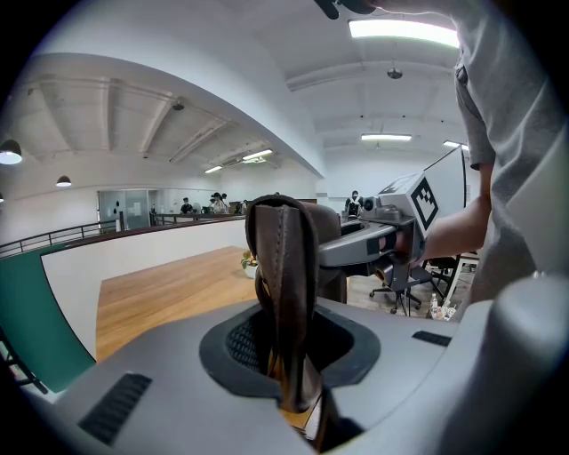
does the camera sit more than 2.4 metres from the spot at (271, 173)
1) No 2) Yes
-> 2
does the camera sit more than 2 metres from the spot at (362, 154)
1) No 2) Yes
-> 2
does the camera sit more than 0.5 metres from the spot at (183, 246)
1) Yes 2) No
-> 1
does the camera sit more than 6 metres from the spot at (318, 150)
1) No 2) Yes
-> 1
